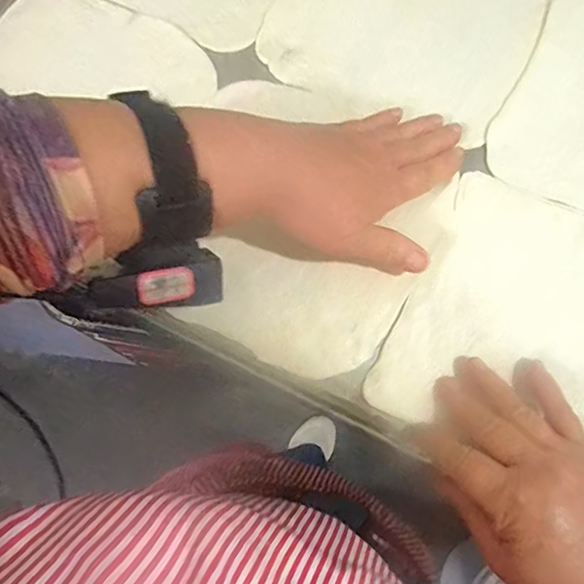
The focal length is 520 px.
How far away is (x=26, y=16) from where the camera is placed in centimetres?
43.9

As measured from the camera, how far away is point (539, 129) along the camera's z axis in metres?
0.372

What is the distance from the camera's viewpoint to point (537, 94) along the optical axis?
0.378 metres

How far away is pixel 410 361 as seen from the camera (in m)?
0.332

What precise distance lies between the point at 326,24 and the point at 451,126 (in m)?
0.130

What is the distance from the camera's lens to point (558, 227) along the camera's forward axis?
0.347 meters

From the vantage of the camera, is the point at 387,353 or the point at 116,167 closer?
the point at 116,167

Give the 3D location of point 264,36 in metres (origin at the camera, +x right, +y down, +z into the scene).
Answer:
(-0.018, -0.195, 0.418)

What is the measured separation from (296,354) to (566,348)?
0.574ft

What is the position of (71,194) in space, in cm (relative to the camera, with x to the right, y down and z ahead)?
(-9.1, -4.0, 23.4)

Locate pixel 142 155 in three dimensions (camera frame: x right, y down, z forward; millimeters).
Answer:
(-66, -61, 250)

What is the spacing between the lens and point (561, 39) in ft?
1.261

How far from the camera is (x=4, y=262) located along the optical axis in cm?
23.1

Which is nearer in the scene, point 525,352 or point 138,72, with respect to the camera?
point 525,352

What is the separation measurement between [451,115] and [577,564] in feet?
0.984

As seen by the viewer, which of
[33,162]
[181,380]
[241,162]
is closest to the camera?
[33,162]

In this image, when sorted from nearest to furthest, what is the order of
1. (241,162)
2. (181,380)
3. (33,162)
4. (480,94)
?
(33,162) < (241,162) < (480,94) < (181,380)

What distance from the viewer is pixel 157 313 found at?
0.339m

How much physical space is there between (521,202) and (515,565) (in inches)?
9.24

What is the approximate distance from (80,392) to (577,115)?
129.9 centimetres

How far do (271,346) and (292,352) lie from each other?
0.047ft

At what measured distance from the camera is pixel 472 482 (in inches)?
10.37
